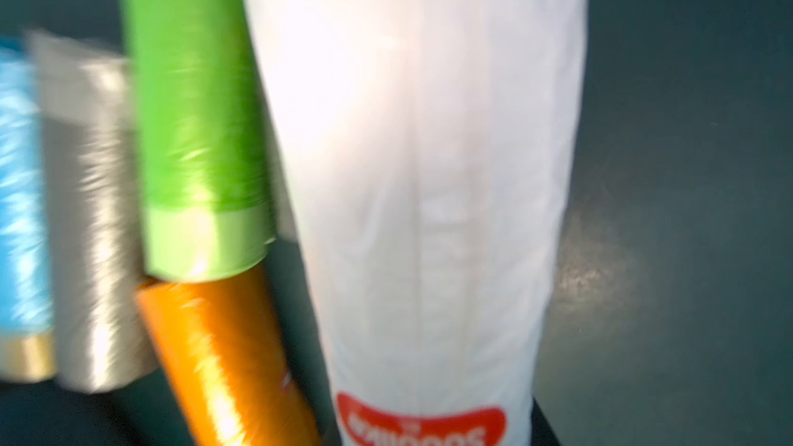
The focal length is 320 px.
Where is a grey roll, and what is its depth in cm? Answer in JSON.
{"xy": [104, 351], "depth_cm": 15.0}
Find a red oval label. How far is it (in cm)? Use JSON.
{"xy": [383, 427], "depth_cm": 5.4}
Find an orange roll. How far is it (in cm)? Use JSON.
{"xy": [211, 324], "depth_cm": 13.8}
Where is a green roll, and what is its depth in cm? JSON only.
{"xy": [204, 190], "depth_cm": 12.0}
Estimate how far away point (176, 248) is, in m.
0.122
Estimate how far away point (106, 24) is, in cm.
15.2
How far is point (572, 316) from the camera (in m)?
0.144
